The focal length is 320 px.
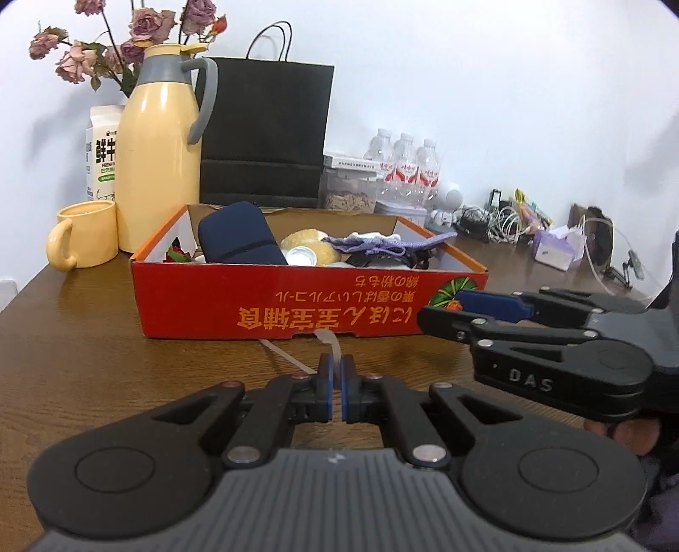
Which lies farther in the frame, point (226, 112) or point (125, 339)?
point (226, 112)

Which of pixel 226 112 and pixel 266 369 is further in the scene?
pixel 226 112

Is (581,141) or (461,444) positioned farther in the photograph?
(581,141)

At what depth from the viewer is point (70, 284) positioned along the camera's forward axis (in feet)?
0.960

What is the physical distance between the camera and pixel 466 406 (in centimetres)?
8.1

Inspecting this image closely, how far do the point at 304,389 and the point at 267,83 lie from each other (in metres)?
0.566

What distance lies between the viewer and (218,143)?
50.4 centimetres

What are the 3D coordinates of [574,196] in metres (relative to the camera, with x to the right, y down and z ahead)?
(0.953, -0.354, 0.987)

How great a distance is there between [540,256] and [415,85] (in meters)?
0.521

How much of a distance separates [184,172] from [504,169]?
2.868 feet

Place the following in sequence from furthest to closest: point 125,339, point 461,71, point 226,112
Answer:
1. point 461,71
2. point 226,112
3. point 125,339

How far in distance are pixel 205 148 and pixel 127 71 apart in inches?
8.99

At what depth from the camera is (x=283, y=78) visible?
48.6 centimetres

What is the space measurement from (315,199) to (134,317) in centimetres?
41.4

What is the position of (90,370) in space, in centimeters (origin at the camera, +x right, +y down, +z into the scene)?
(-19.6, 6.8, 18.7)

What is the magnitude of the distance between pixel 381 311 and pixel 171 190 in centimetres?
32.8

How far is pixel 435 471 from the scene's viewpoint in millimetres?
53

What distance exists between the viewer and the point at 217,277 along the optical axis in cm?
22.9

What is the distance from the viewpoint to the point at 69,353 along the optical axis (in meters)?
0.195

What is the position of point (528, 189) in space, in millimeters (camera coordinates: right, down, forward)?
(637, -318, 897)

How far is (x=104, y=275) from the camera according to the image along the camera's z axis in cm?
32.7

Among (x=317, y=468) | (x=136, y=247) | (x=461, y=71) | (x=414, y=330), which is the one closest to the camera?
(x=317, y=468)

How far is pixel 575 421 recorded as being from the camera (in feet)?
0.633
